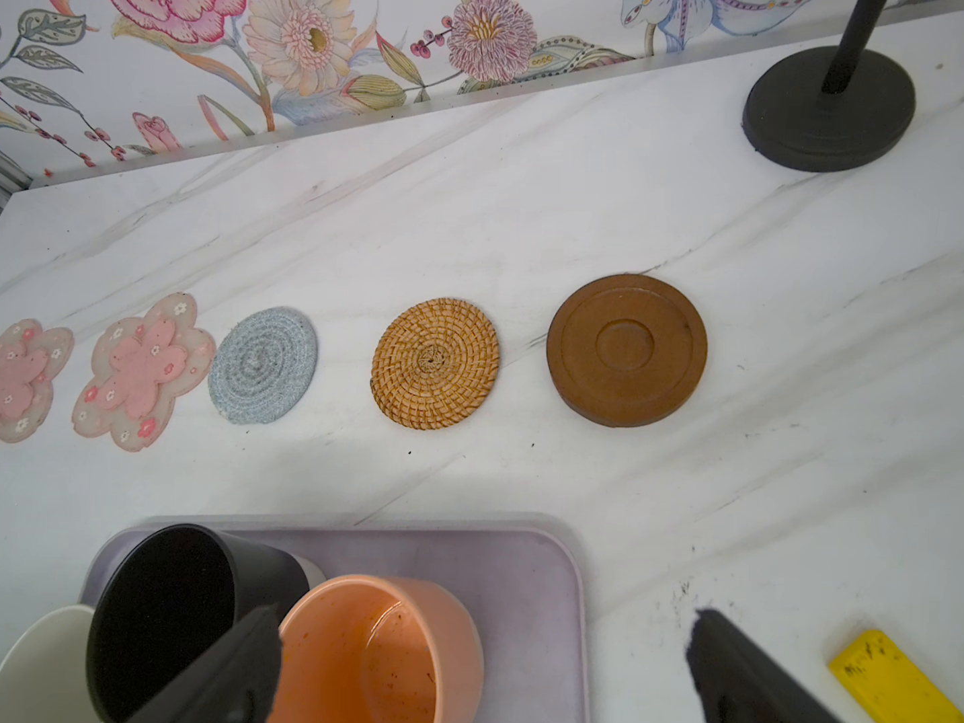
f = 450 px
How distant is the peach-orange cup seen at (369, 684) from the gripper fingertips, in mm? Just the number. 226
